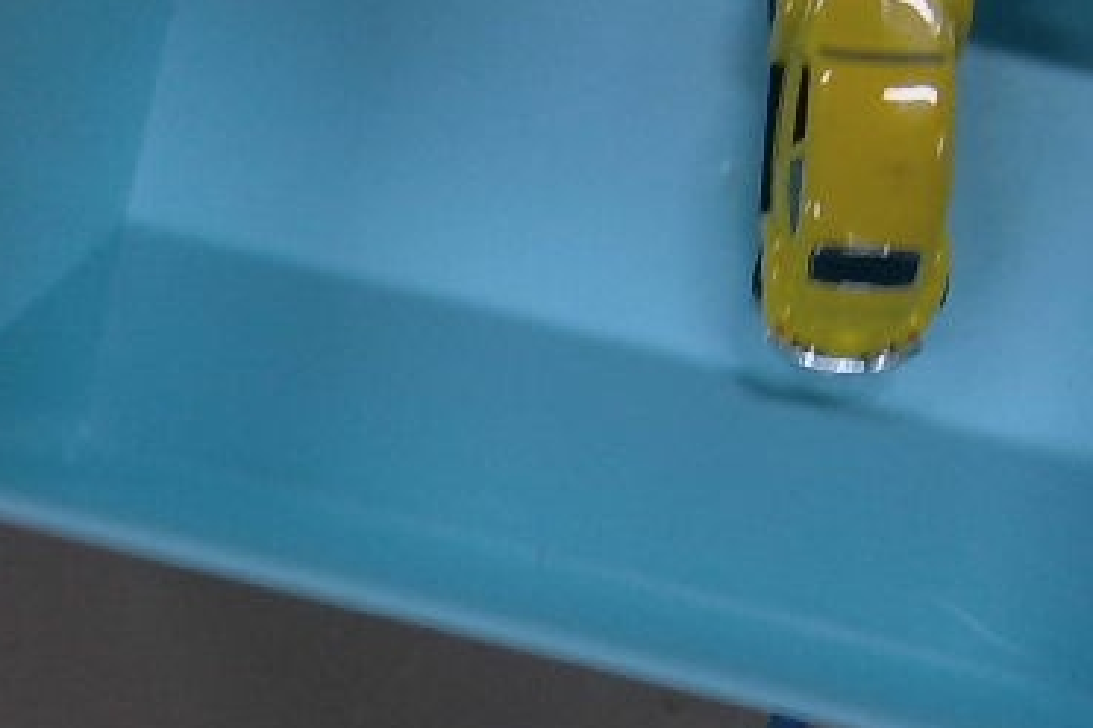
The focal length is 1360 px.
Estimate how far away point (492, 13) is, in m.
0.356
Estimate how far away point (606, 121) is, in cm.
35.8
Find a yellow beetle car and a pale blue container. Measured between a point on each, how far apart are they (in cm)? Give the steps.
Yellow beetle car: at (874, 4), depth: about 32.3 cm
Pale blue container: at (312, 259), depth: about 36.4 cm
Difference in the image plane: about 15.0 cm
Depth difference = 36.4 - 32.3 = 4.1 cm
Distance = sqrt(difference in the image plane^2 + depth difference^2) = sqrt(15.0^2 + 4.1^2) = 15.6 cm
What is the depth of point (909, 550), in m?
0.366
